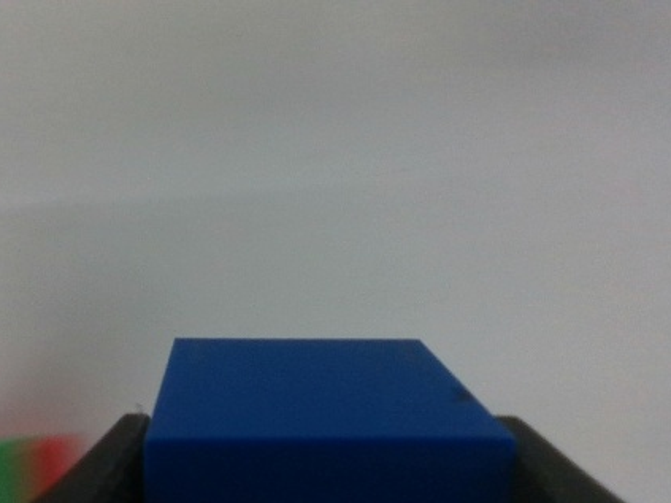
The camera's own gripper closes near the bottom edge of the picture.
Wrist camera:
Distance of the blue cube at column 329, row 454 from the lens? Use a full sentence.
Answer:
From the viewpoint of this photo, the blue cube at column 329, row 454 is 9.6 cm away.
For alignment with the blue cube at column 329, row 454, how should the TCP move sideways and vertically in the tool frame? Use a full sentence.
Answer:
The alignment correction needed for the blue cube at column 329, row 454 in the gripper's own frame is 0.2 cm right and 1.7 cm up.
